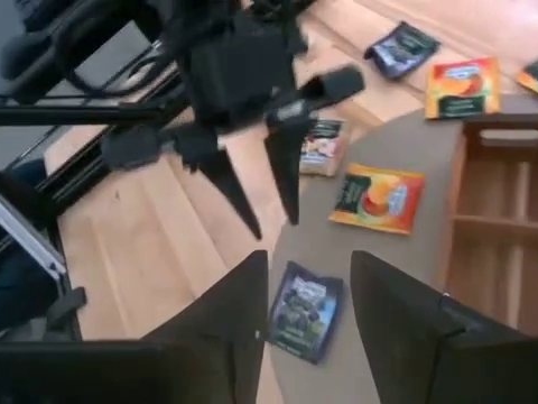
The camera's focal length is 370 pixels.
Question: Next target the dark sachet at x=401, y=51: what gripper-frame move gets the fingertips there?
Answer: Right by 134 millimetres; up by 74 millimetres; forward by 365 millimetres

